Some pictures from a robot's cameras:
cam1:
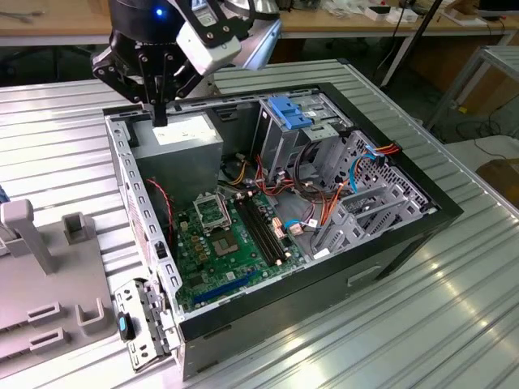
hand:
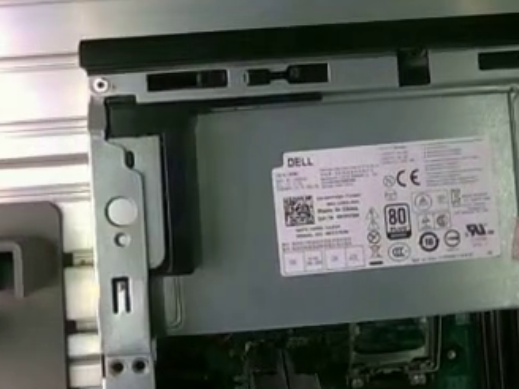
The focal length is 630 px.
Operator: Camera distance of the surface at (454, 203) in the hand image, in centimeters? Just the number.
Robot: 22.1
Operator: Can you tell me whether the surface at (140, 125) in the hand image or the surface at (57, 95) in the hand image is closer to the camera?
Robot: surface at (140, 125) in the hand image
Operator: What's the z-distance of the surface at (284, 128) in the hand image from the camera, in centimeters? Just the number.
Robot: 21.6
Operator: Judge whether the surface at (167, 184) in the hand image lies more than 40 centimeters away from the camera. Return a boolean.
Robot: False
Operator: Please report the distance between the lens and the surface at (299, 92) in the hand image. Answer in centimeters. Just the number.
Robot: 20.7
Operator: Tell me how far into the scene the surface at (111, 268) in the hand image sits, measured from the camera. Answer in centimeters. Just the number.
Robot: 20.1
